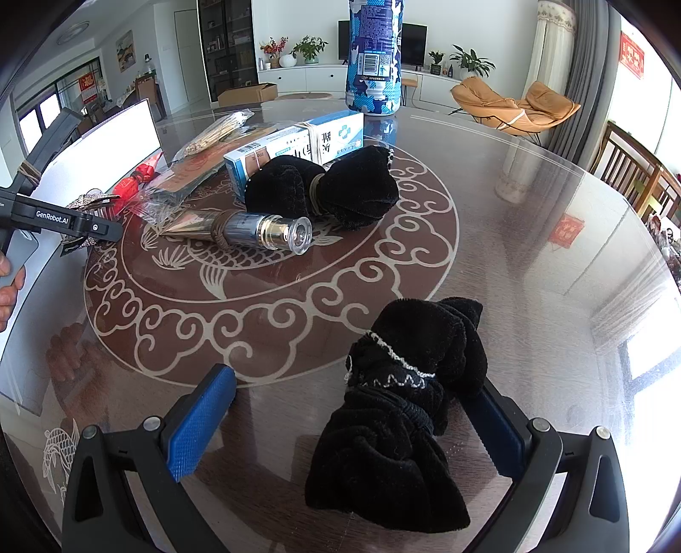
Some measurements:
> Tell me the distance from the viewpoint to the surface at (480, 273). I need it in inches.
Approximately 6.0 inches.
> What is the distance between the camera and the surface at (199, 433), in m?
Looks like 0.072 meters.
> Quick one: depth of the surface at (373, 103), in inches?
12.3 inches from the camera.
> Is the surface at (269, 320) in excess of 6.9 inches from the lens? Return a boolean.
false
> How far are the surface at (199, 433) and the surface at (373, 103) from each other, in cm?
Approximately 41.6 centimeters.
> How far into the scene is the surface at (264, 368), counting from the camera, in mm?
That's 116 millimeters.
